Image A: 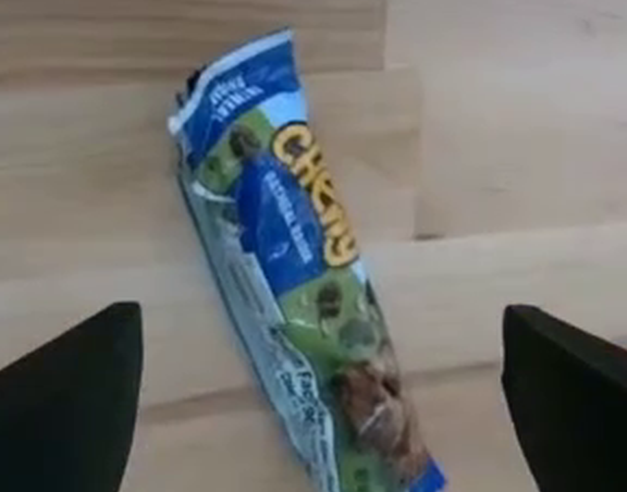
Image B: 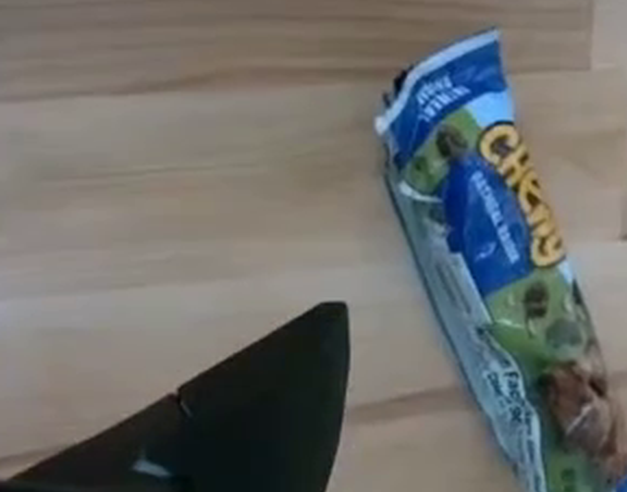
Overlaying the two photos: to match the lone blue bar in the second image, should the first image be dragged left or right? right
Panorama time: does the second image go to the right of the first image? no
